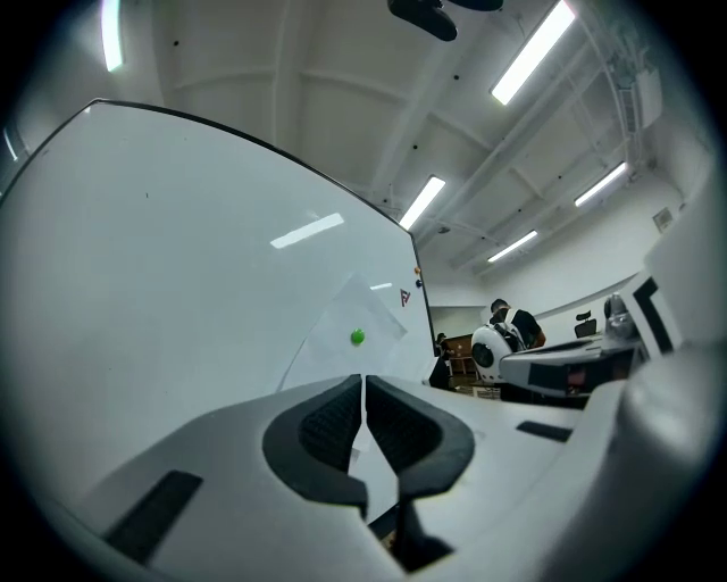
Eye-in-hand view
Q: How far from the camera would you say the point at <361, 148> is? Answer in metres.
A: 2.05 m
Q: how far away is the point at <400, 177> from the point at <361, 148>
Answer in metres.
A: 0.79 m
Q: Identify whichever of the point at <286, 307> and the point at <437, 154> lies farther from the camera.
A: The point at <437, 154>
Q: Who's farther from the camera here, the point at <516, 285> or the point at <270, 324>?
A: The point at <516, 285>
